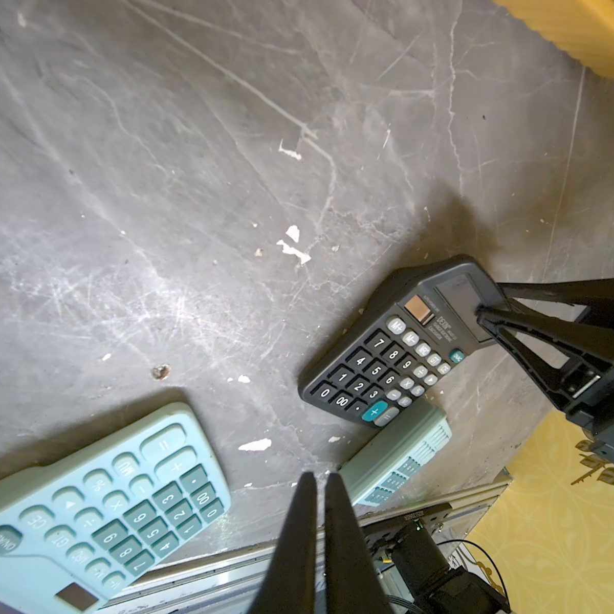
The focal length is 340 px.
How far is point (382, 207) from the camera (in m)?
0.208
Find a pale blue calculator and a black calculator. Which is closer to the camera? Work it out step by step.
Pale blue calculator: at (55, 535), depth ≈ 18.0 cm
Black calculator: at (417, 331), depth ≈ 24.3 cm
Comparison: 18.0 < 24.3
Closer: pale blue calculator
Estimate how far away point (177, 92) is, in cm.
13.4
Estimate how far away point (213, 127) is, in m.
0.146
